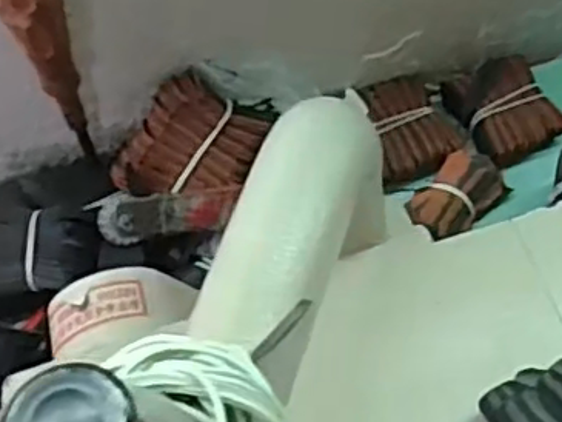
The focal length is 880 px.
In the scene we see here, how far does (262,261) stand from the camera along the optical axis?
0.30 m

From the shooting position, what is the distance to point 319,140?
33.5cm

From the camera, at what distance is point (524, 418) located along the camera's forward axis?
370 mm

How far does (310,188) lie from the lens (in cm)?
32.0

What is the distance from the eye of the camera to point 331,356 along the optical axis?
0.40 metres

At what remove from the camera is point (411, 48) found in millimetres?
603

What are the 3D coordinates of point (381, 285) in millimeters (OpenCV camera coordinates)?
(48, 36, 416)

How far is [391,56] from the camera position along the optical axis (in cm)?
61.3

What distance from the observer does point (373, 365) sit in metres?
0.40

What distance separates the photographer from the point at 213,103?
0.54 meters

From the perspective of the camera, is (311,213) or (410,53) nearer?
(311,213)

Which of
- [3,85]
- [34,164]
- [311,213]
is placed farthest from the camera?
[34,164]

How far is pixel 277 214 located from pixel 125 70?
0.887ft

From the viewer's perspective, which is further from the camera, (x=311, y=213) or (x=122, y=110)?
(x=122, y=110)

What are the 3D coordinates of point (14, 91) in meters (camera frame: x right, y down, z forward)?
(-0.154, -0.070, 0.531)

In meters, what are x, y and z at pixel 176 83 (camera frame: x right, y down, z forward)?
(-0.063, -0.078, 0.545)

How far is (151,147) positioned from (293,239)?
266 millimetres

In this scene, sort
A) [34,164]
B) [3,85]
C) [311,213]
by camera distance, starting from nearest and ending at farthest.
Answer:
[311,213]
[3,85]
[34,164]

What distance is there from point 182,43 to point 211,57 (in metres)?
0.02

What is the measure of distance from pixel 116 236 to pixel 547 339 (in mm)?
262

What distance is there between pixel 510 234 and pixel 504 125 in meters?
0.19

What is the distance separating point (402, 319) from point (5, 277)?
0.824 feet
